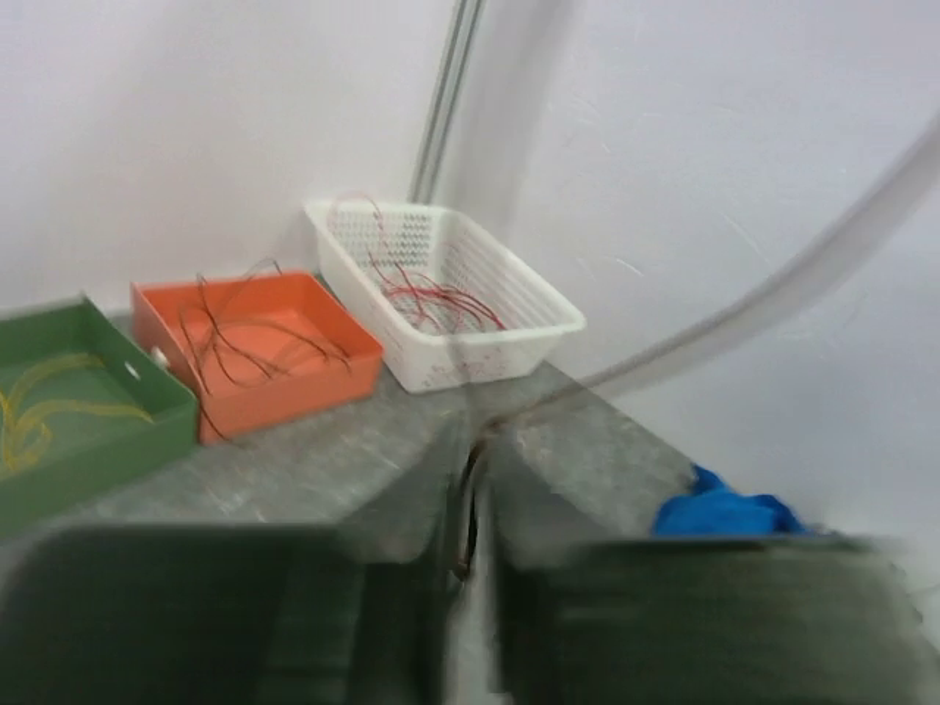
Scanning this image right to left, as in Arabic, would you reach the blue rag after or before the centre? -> before
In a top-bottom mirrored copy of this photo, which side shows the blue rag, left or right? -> right
